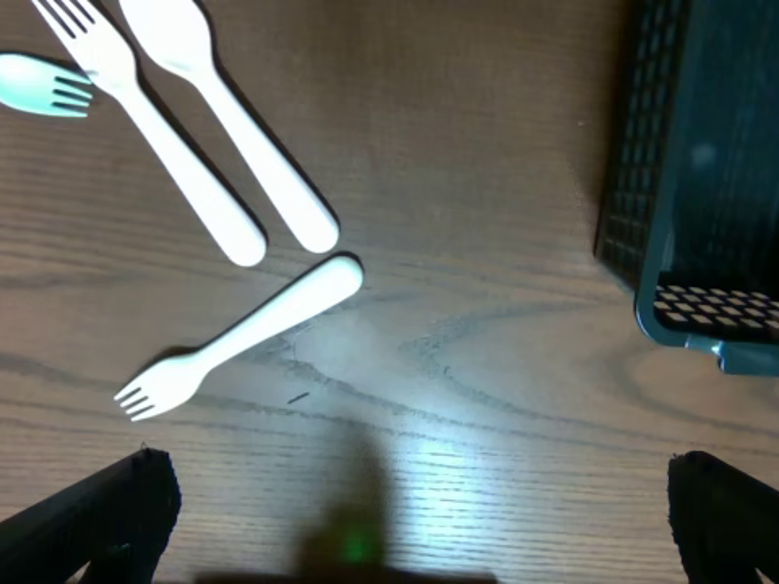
- How far off are the gripper fingertips from the white fork at pixel (167, 383)?
- 24.4cm away.
- What's the remaining forward stroke to the black basket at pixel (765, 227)?
- 21.2cm ahead.
- How far must I translate sideways so my jaws align with the black basket?
- 19.9cm right, roughly.
